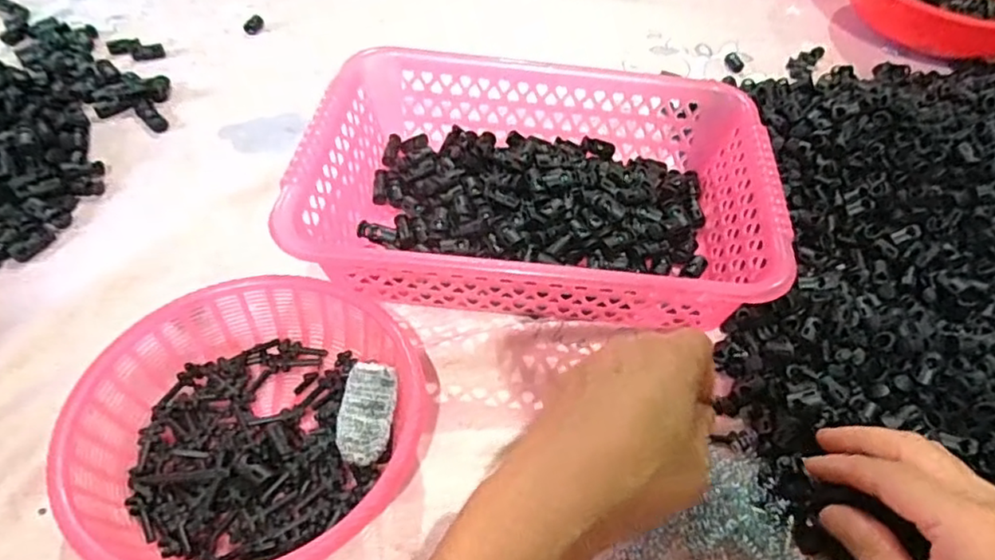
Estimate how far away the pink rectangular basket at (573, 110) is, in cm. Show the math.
Endpoints: (281, 182), (795, 235)
Actual span ≈ 36.3 cm
Span in pixels = sqrt((795 - 281)^2 + (235 - 182)^2) = 517 px
Focal length ≈ 630 px
Distance = focal length * actual span / span in pixels = 630 * 36.3 / 517 = 44.2 cm
